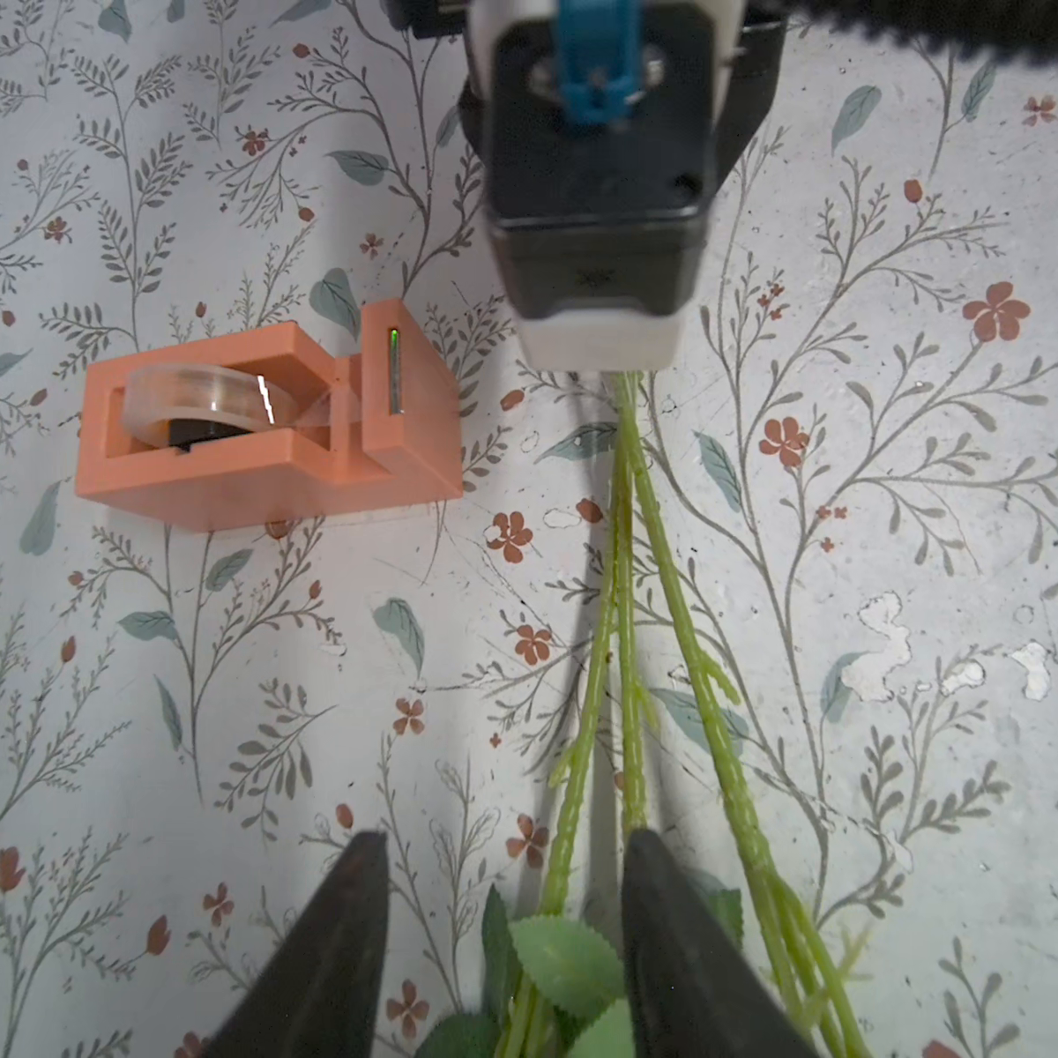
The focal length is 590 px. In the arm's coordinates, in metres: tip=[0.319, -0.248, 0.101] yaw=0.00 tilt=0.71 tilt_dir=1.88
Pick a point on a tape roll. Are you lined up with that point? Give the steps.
Tape roll: at (169, 391)
Spot straight below the gripper: (600, 757)
Error right in the image ≈ -0.114 m
Error up in the image ≈ 0.102 m
Image right, in the arm's axes = (cos(yaw), sin(yaw)) = (cos(0.00), sin(0.00)) = (1.000, 0.000)
Image up, in the arm's axes = (-sin(yaw), cos(yaw)) = (0.000, 1.000)
Move = error right × image right + error up × image up = -0.114 × (1.000, 0.000) + 0.102 × (0.000, 1.000) = (-0.114, 0.102) m
New position = tip + move = (0.319, -0.248) + (-0.114, 0.102) = (0.205, -0.146) m
Distance to move = √((-0.114)² + 0.102²) = 0.153 m
Lined up (within 0.02 m)? 0.153 ≥ 0.02, so no
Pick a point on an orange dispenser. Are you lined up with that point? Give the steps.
Orange dispenser: at (369, 443)
Spot straight below the gripper: (600, 757)
Error right in the image ≈ -0.058 m
Error up in the image ≈ 0.087 m
Image right, in the arm's axes = (cos(yaw), sin(yaw)) = (cos(0.00), sin(0.00)) = (1.000, 0.000)
Image up, in the arm's axes = (-sin(yaw), cos(yaw)) = (0.000, 1.000)
Move = error right × image right + error up × image up = -0.058 × (1.000, 0.000) + 0.087 × (0.000, 1.000) = (-0.058, 0.087) m
New position = tip + move = (0.319, -0.248) + (-0.058, 0.087) = (0.261, -0.161) m
Distance to move = √((-0.058)² + 0.087²) = 0.105 m
Lined up (within 0.02 m)? 0.105 ≥ 0.02, so no
